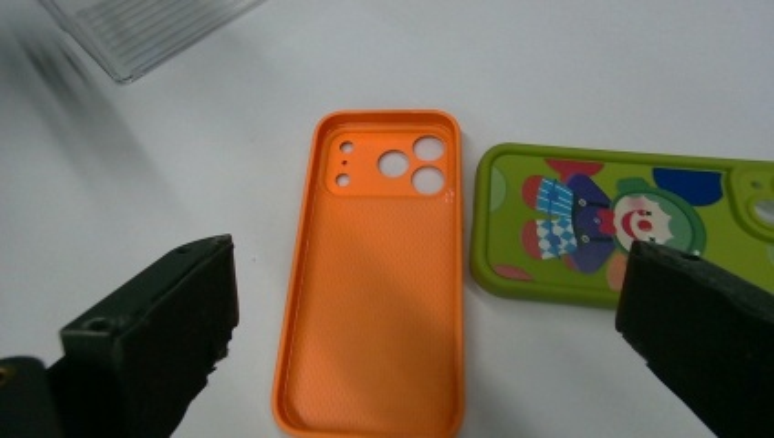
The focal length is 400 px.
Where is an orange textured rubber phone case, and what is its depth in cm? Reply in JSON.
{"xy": [369, 375], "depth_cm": 16.5}
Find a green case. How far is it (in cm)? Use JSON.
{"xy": [570, 201], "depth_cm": 18.1}
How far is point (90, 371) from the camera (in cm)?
5.5
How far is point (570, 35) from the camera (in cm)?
23.9
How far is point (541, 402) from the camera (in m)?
0.156
